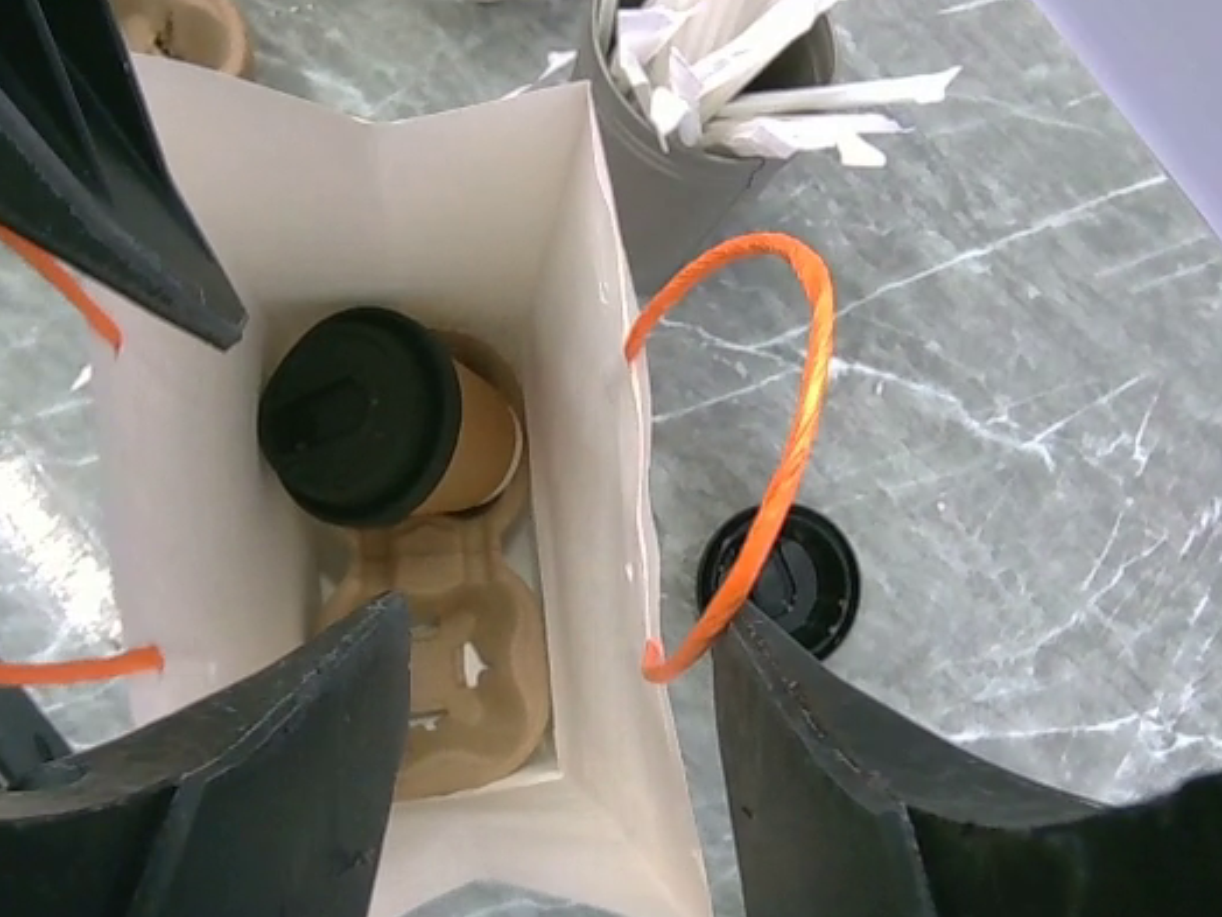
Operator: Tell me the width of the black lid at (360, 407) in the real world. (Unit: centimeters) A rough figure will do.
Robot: ~8 centimeters.
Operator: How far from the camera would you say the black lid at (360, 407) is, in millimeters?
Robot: ~356 millimeters.
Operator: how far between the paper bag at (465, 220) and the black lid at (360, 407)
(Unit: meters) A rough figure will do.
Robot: ~0.09 meters.
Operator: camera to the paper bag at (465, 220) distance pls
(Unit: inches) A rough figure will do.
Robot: ~12 inches.
